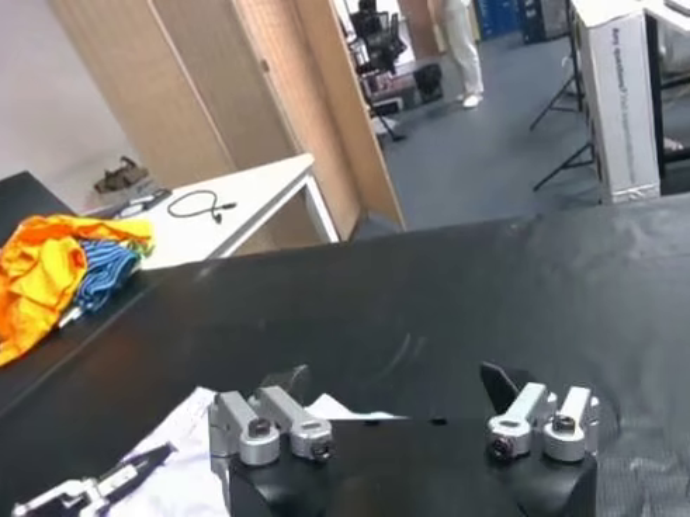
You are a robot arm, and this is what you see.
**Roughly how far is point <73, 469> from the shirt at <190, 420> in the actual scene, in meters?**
Straight line: 0.15 m.

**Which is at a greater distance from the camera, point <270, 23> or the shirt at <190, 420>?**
The farther one is point <270, 23>.

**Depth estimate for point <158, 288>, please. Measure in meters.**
Its depth is about 0.88 m.

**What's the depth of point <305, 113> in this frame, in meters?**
The depth is 2.28 m.

